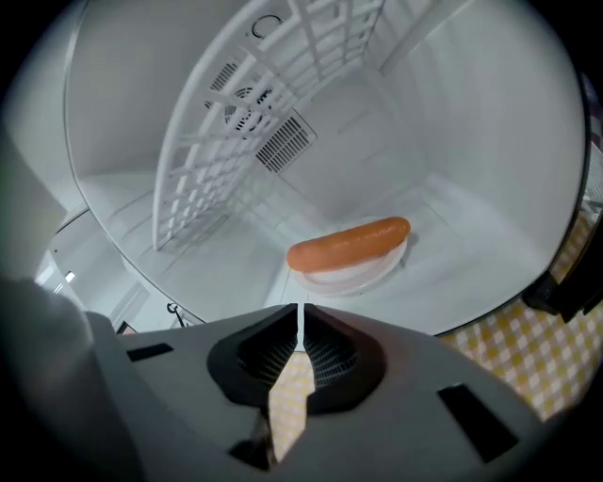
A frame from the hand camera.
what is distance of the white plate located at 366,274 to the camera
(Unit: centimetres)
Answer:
14.2
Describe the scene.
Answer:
A gripper points into a white compartment with a slatted white rack and vents on its inside. An orange, sausage-shaped item rests on a small pale plate. A yellow and white checked cloth is visible outside the compartment.
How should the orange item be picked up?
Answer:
Grip it gently across its middle and lift it straight up off the plate without squeezing hard.
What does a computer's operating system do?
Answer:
It manages the hardware and lets other programs run and share resources.
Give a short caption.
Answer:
Gripper facing a sausage on a plate
